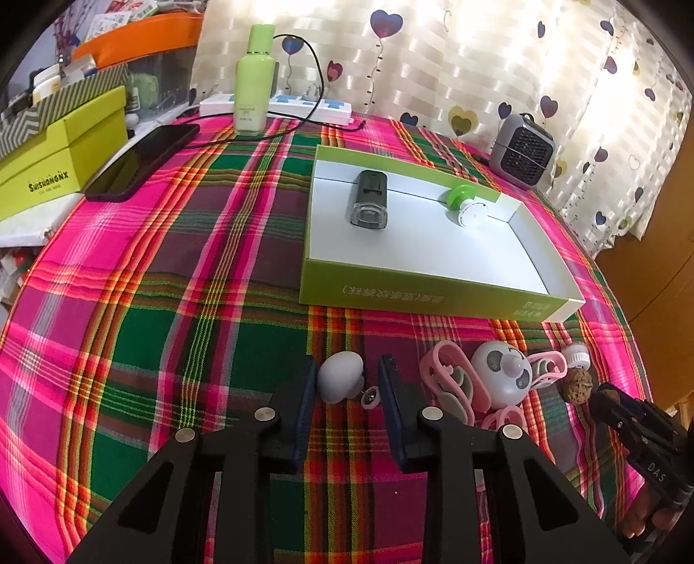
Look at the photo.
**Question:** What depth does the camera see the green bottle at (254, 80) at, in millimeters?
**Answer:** 223 millimetres

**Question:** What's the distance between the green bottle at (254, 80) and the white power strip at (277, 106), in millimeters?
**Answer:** 111 millimetres

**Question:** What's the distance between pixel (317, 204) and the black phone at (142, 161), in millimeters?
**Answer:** 206 millimetres

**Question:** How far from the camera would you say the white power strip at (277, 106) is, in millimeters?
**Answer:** 325 millimetres

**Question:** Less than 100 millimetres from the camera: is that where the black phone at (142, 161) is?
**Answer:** no

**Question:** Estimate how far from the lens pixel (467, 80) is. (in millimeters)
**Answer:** 396 millimetres

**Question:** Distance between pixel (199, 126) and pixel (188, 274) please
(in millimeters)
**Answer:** 244 millimetres

